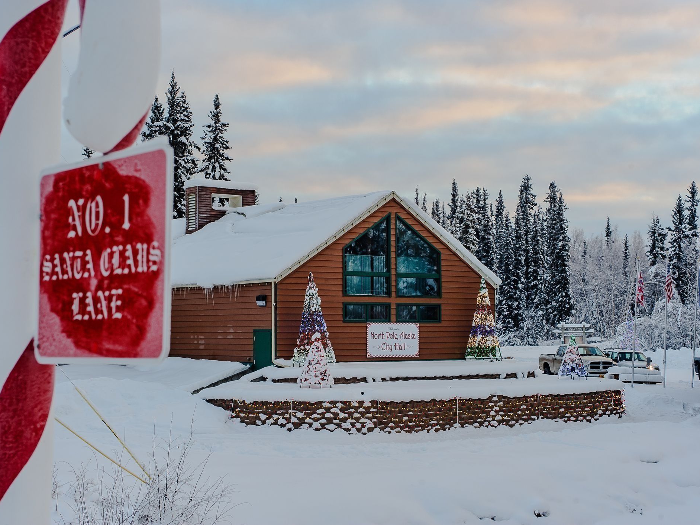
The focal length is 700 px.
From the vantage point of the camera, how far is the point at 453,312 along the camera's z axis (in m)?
22.9

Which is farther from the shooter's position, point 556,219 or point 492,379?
point 556,219

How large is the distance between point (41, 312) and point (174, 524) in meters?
4.60

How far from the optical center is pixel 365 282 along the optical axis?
21427 mm

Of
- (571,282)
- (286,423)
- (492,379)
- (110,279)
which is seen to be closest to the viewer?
(110,279)

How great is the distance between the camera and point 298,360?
1883cm

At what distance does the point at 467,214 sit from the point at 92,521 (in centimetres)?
5618

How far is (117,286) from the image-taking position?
5.86 ft

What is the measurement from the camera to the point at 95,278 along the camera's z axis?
72.0 inches

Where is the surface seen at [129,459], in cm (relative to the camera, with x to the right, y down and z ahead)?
(-291, 260, 919)

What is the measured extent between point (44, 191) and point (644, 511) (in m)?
10.2

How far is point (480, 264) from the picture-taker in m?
24.1

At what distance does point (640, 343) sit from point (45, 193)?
48538 mm

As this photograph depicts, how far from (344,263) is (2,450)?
19.0 m

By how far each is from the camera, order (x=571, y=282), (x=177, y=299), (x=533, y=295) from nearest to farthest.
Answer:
(x=177, y=299)
(x=533, y=295)
(x=571, y=282)

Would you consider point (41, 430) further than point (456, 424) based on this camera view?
No

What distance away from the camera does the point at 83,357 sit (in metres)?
1.84

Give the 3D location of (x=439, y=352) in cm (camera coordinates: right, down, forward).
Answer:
(287, 289, 2238)

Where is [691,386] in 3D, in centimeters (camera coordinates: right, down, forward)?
(1298, 470, 2659)

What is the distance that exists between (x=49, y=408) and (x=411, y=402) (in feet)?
46.5

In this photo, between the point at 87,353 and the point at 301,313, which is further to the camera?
the point at 301,313

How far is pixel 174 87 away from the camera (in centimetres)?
4575

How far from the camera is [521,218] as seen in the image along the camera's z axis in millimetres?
64571
